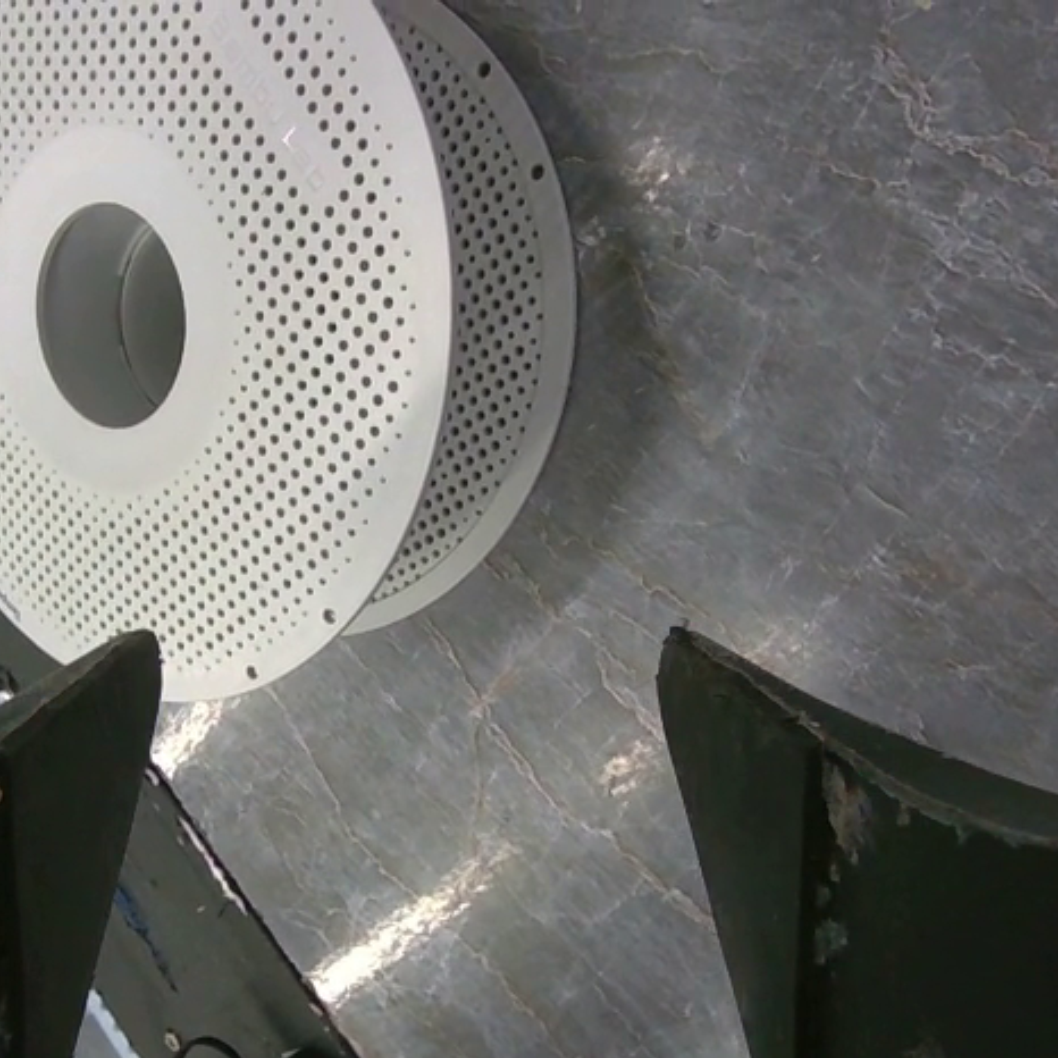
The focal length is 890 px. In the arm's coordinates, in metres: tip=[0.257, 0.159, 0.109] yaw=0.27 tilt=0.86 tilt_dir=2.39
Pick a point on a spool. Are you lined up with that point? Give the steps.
Spool: pixel (223, 318)
Spot straight below the gripper: (600, 555)
Offset right in the image ≈ -0.067 m
Offset up in the image ≈ 0.059 m
Image right, in the arm's axes = (cos(yaw), sin(yaw)) = (cos(0.27), sin(0.27)) = (0.964, 0.267)
Image up, in the arm's axes = (-sin(yaw), cos(yaw)) = (-0.267, 0.964)
Move = offset right · image right + offset up · image up = -0.067 · (0.964, 0.267) + 0.059 · (-0.267, 0.964) = (-0.080, 0.039) m
Goal = tip + move = (0.257, 0.159) + (-0.080, 0.039) = (0.177, 0.198) m
Distance to move = √((-0.080)² + 0.039²) = 0.089 m
Lined up (within 0.02 m)? 0.089 ≥ 0.02, so no
